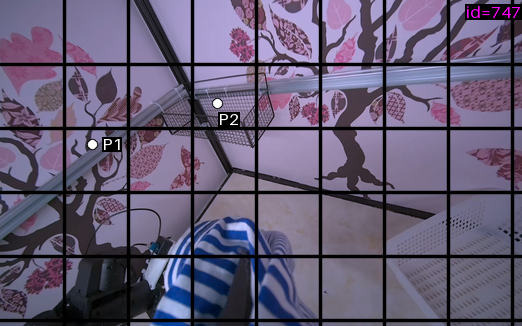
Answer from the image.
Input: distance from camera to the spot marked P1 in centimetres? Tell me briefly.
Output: Around 52.5 cm.
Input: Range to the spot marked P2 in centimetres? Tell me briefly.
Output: 73.4 cm, roughly.
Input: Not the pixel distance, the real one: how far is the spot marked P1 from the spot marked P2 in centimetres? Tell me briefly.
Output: Around 41.6 cm.
